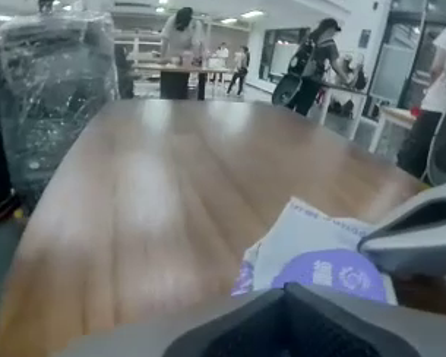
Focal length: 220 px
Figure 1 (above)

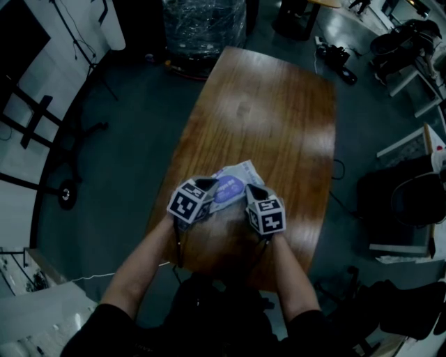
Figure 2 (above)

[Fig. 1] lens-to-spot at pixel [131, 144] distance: 36cm.
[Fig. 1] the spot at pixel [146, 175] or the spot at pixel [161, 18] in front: The spot at pixel [146, 175].
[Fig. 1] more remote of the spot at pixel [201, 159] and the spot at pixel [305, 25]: The spot at pixel [305, 25].
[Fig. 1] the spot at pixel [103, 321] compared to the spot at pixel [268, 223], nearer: The spot at pixel [103, 321].
